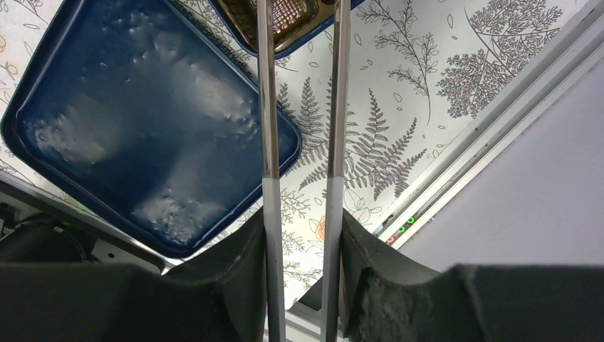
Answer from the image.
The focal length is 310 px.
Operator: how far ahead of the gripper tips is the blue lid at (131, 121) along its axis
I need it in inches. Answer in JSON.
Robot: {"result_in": 4.2}
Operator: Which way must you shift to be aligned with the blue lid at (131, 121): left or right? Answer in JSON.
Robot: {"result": "left"}
